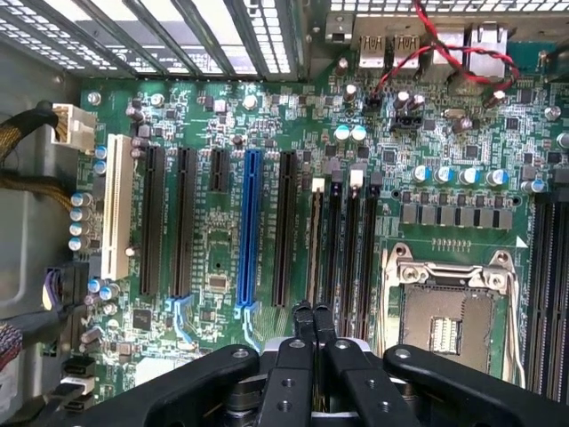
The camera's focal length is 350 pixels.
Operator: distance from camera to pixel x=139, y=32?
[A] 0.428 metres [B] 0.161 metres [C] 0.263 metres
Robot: [B]
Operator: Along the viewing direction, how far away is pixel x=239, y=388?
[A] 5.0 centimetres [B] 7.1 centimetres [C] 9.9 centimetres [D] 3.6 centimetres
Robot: [C]
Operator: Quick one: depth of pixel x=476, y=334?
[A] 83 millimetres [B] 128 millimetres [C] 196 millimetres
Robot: [C]
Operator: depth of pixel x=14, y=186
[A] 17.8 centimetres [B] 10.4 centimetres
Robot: [A]
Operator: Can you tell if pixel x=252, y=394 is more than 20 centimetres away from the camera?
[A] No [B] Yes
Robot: [A]
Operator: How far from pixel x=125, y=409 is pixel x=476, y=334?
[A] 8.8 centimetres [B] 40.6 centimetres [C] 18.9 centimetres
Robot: [C]
